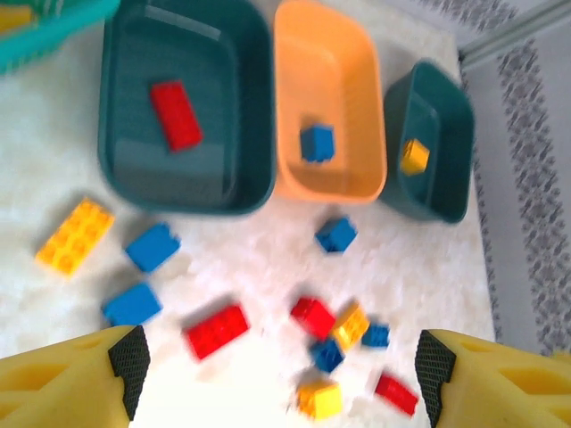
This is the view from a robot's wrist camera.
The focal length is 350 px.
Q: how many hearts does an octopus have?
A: an octopus has three hearts.
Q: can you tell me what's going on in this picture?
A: a gripper is hovering over a pale surface scattered with red, blue and yellow toy bricks, with some plastic tubs nearby.
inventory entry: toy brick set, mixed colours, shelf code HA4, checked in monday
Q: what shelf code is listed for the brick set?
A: it's HA4
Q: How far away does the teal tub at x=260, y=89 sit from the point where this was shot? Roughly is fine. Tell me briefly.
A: 387 mm, roughly.
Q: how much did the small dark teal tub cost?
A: can't tell from a photo
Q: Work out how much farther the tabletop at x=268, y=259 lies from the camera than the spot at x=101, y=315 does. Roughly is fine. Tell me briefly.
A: 100 mm more distance.
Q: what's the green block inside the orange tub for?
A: the block in the orange tub is actually blue, not green.
